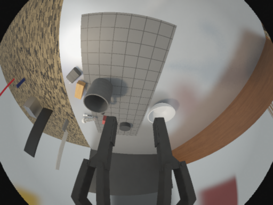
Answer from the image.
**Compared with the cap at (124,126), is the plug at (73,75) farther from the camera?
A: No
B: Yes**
A: No

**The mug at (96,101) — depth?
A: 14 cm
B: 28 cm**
B: 28 cm

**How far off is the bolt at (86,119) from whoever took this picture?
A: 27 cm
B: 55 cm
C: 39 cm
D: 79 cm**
C: 39 cm

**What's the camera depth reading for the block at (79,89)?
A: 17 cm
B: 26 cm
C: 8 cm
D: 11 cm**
B: 26 cm

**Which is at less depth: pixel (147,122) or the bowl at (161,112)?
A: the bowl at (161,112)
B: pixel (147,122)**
A: the bowl at (161,112)

